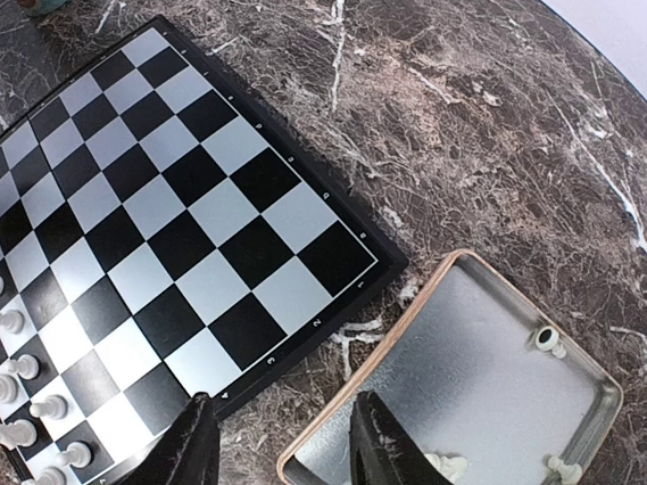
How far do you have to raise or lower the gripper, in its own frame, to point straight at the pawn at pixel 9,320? down: 6.2 cm
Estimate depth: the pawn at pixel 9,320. 20.1 cm
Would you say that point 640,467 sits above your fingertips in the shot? nope
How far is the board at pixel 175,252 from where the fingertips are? 14.4 cm
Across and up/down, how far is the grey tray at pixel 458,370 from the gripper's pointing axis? right: 10.3 cm and down: 8.3 cm
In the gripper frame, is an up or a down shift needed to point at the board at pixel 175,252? down
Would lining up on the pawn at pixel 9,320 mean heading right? nope
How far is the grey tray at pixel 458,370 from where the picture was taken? 20.0 cm
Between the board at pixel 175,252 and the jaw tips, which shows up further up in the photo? the board at pixel 175,252
